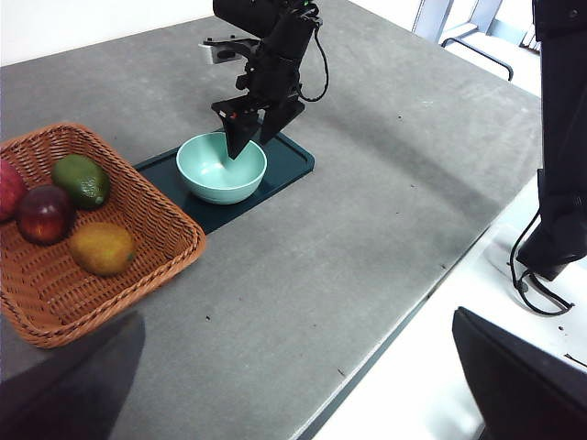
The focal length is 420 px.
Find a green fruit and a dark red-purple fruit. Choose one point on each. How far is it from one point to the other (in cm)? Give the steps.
Green fruit: at (81, 180), depth ≈ 50.0 cm
Dark red-purple fruit: at (44, 213), depth ≈ 45.8 cm
Gap across the image ≈ 4.4 cm
Depth gap = 50.0 − 45.8 = 4.2 cm
Straight-line distance = √(gap across the image² + depth gap²) = √(4.4² + 4.2²) = 6.1 cm
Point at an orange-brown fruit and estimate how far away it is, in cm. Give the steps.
Pixel: (101, 248)
Edge pixels: (73, 232), (129, 262)
Size in pixels = √((129 − 73)² + (262 − 232)²) = 64 px
True size ≈ 6.7 cm
Depth = focal length × true size / size in pixels = 420 × 6.7 / 64 = 44.0 cm
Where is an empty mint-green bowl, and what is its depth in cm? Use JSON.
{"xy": [220, 168], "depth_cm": 62.3}
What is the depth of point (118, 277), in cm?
47.6
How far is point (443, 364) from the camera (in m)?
0.476
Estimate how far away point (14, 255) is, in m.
0.474
